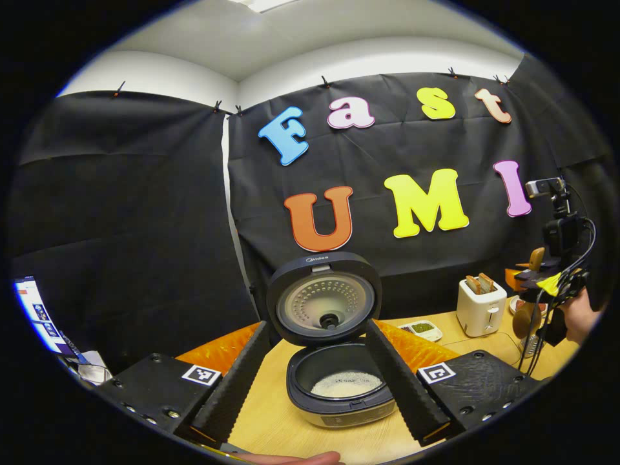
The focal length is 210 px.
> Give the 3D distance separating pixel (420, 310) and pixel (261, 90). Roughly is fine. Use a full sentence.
The Euclidean distance from pixel (420, 310) to pixel (261, 90) measures 199 centimeters.
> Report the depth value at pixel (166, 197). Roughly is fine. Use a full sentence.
The depth at pixel (166, 197) is 70 centimeters.
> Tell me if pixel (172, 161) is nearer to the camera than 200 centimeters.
yes
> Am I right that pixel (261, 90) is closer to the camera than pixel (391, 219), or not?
no
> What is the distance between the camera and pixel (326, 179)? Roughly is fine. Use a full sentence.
From the viewpoint of this photo, pixel (326, 179) is 87 centimeters away.
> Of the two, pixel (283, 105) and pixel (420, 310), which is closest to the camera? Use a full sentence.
Out of pixel (283, 105) and pixel (420, 310), closest to the camera is pixel (420, 310).
